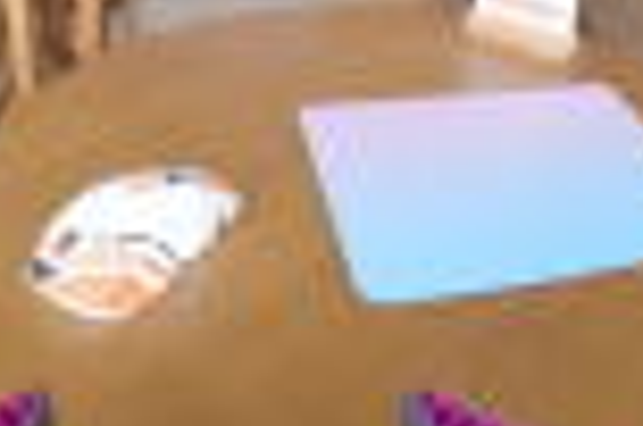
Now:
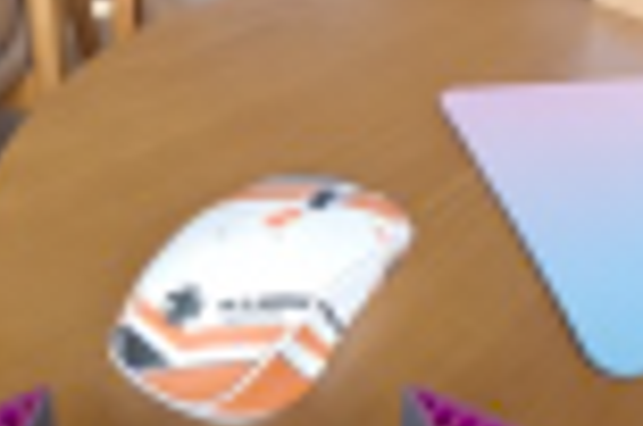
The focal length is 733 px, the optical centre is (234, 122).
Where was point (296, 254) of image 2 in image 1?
[147, 212]
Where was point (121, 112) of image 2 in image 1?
[59, 126]
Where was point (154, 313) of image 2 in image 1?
[54, 248]
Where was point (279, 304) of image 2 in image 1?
[131, 242]
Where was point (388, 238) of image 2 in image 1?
[219, 206]
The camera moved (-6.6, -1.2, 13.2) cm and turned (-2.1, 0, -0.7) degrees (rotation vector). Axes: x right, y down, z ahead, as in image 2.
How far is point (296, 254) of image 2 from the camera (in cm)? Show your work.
Match in image 1: (147, 212)
Lens distortion: small
Corrected for the turn = (147, 212) rotated by (2.1, 0, 0.7) degrees = (146, 184)
Parallax in x = 146 - 296 = -150 px
Pixels from centre = 146 - 234 = -88 px
Depth = (focal length × move right - pixels from centre × move ahead) / parallax = (733 × (-6.6) - (-88) × 13.2) / (-150) = (-4837.8 - (-1161.6)) / (-150) = -3676.2 / (-150) = 24.5 cm
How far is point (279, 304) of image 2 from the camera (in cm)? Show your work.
Match in image 1: (131, 242)
Lens distortion: small
Corrected for the turn = (131, 242) rotated by (2.1, 0, 0.7) degrees = (130, 213)
Parallax in x = 130 - 279 = -149 px
Pixels from centre = 130 - 234 = -104 px
Depth = (focal length × move right - pixels from centre × move ahead) / parallax = (733 × (-6.6) - (-104) × 13.2) / (-149) = (-4837.8 - (-1372.8)) / (-149) = -3465 / (-149) = 23.3 cm
